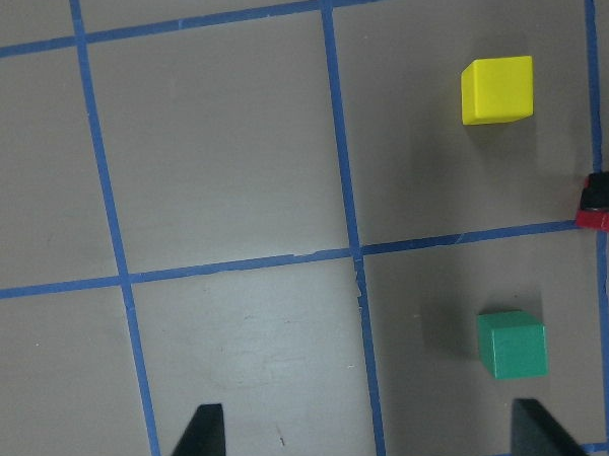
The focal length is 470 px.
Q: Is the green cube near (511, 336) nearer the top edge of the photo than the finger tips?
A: Yes.
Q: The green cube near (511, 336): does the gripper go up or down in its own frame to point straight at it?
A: It's down.
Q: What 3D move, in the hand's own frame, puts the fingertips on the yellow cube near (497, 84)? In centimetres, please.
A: Move 13.0cm right, 16.4cm up and 26.0cm forward.
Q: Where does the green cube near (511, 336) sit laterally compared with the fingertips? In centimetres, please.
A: Close to 15.3cm right.
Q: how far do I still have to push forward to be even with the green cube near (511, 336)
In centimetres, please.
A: 26.5cm or so.
